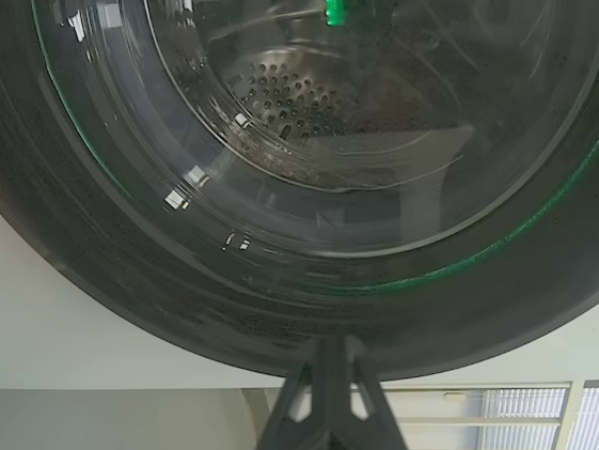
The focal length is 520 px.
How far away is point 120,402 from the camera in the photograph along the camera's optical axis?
0.96m

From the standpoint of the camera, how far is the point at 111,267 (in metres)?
0.39

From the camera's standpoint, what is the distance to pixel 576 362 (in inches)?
15.63

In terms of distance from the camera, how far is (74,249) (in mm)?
380

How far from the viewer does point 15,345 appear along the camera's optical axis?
0.48 metres

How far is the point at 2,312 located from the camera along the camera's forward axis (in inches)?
18.38

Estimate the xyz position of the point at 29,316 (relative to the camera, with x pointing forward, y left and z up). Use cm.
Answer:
(46.4, 23.9, -8.1)

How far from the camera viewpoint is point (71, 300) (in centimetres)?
44.9

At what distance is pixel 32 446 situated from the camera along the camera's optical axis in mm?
709

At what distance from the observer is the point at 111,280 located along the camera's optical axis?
0.39m
